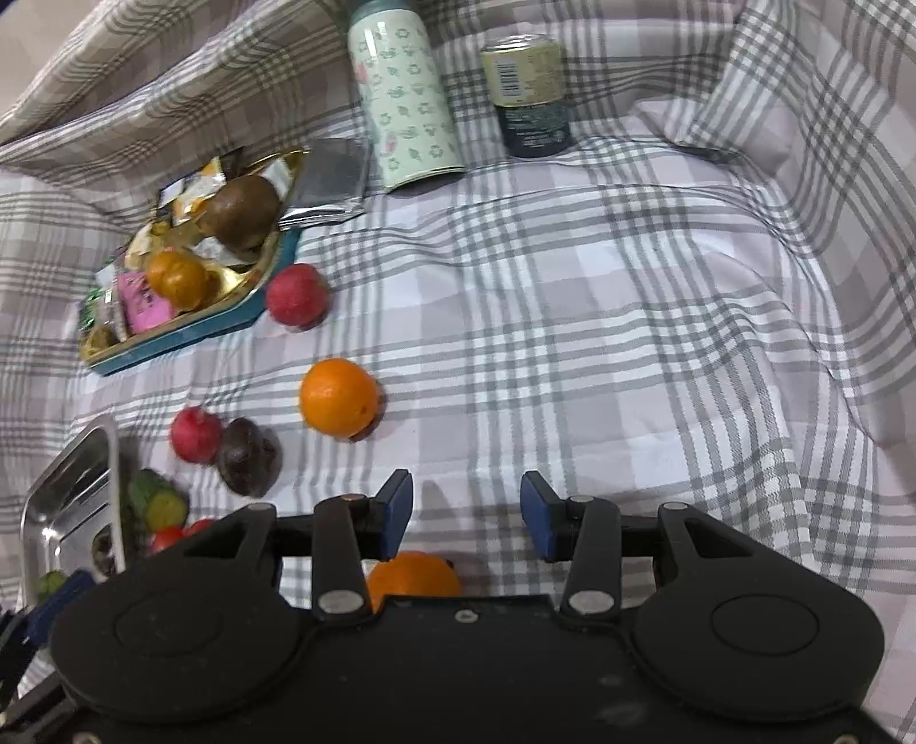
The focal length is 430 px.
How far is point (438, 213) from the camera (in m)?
0.276
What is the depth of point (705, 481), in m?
0.163
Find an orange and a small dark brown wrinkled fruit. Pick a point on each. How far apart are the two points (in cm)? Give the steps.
Orange: pixel (338, 396), depth ~ 19.5 cm
Small dark brown wrinkled fruit: pixel (246, 455), depth ~ 19.9 cm
Difference across the image ~ 6.4 cm
Depth difference = 19.9 - 19.5 = 0.4 cm
Total distance = sqrt(difference across the image**2 + depth difference**2) = sqrt(6.4**2 + 0.4**2) = 6.4 cm
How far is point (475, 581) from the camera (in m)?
0.171
